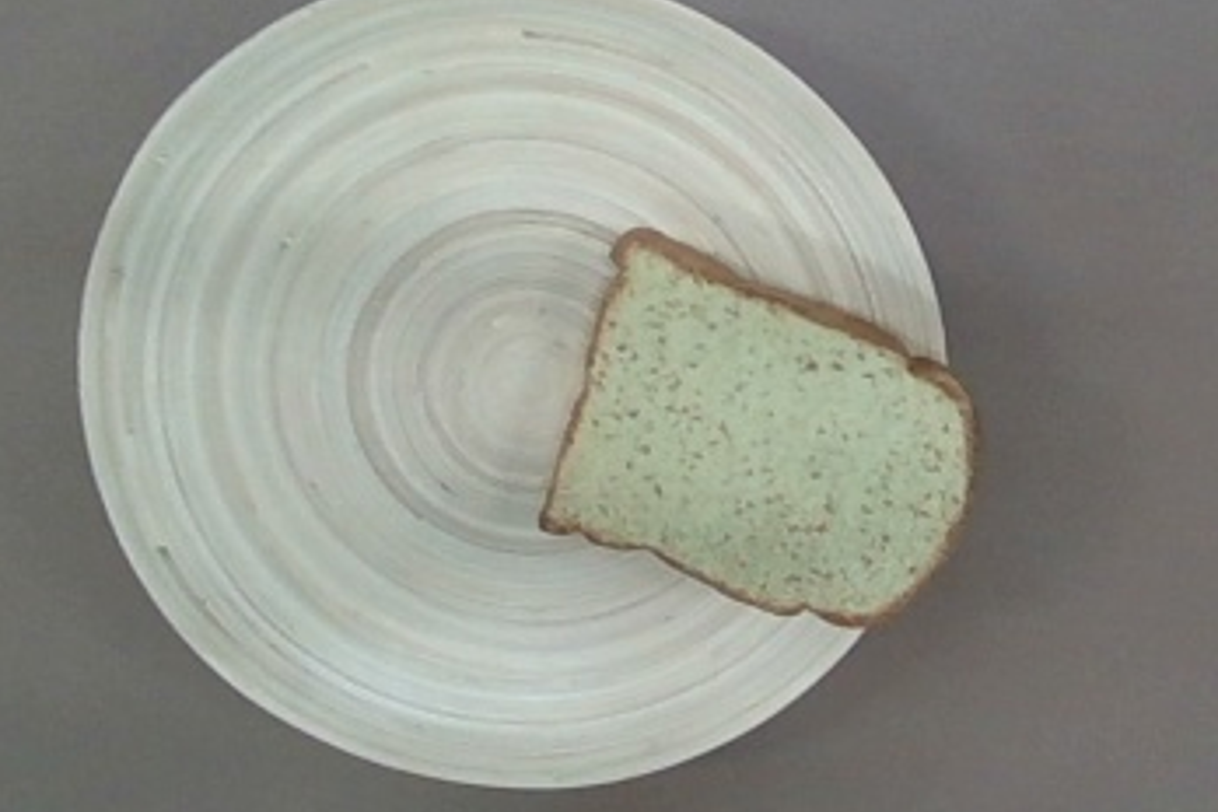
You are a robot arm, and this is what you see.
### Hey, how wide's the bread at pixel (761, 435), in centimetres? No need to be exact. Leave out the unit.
14

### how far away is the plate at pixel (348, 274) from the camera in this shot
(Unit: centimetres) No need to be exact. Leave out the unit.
48

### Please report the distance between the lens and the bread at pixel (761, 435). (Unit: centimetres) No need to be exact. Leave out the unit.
47

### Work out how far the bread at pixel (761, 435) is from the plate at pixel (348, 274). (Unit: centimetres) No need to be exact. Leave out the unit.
16

